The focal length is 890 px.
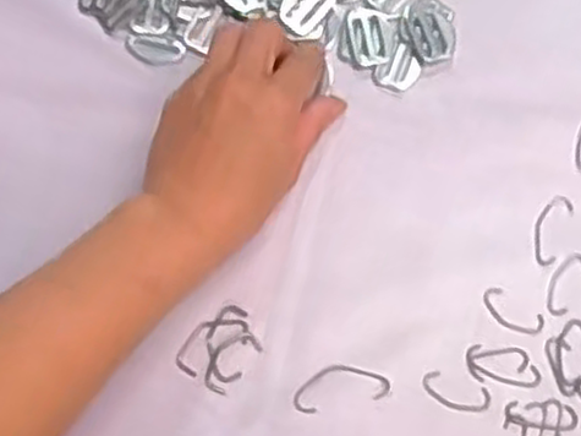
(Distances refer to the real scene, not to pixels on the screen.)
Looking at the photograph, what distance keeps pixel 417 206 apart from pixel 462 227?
0.084 ft

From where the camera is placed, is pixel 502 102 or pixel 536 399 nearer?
pixel 536 399

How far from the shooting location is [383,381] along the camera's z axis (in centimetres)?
43.0

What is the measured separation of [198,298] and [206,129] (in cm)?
8.8

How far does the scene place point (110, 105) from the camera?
1.578 feet

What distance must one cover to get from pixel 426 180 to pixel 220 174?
11.8 centimetres

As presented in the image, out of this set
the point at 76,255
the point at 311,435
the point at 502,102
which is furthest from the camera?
the point at 502,102

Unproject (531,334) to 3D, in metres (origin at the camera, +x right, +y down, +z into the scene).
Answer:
(0.118, 0.057, 0.435)

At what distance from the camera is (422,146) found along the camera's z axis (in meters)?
0.469

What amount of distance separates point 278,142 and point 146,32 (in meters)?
0.123

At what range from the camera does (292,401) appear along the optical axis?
42.9 centimetres

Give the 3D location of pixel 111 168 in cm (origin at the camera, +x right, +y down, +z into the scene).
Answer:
(-9.4, -2.6, 47.2)

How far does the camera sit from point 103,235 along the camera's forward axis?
15.16 inches

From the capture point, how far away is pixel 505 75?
1.564 ft

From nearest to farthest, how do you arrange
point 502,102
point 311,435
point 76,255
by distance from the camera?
1. point 76,255
2. point 311,435
3. point 502,102

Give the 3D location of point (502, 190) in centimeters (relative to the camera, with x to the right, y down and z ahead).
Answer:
(11.0, -1.4, 45.9)

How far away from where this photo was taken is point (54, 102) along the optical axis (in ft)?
1.596

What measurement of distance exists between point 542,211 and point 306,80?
0.138 meters

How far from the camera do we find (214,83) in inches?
16.47

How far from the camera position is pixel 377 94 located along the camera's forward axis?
476 millimetres

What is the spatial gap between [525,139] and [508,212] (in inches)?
1.64

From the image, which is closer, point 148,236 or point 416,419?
point 148,236
